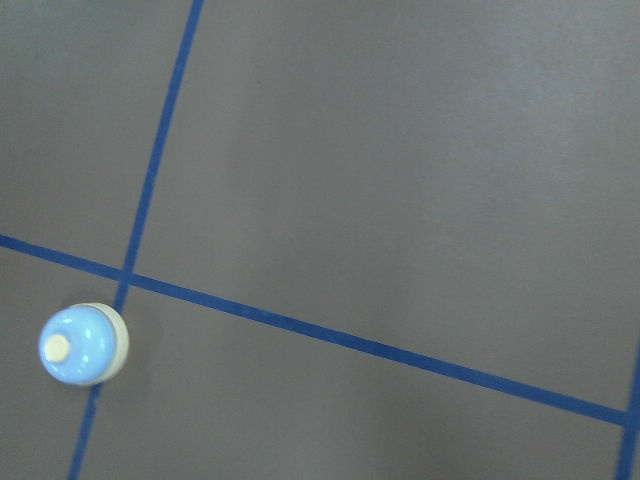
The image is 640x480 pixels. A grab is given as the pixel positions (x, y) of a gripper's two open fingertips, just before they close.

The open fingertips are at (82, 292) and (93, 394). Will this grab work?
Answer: Yes

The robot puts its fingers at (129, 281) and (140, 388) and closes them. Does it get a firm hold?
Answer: No

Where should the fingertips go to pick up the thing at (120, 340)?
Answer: [[84, 290], [96, 395]]

